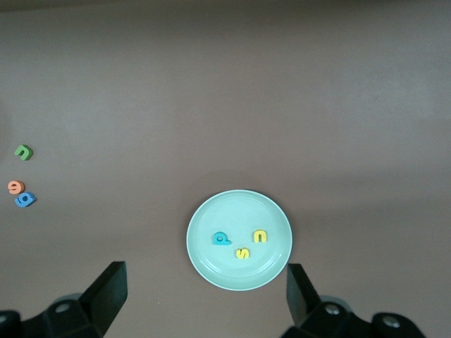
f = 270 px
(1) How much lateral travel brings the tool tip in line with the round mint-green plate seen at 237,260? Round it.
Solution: About 3 centimetres to the right, I think.
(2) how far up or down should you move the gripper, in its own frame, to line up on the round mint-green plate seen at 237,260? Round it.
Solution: Go 16 centimetres down.
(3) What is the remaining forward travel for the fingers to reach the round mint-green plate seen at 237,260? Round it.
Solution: It's 35 centimetres.
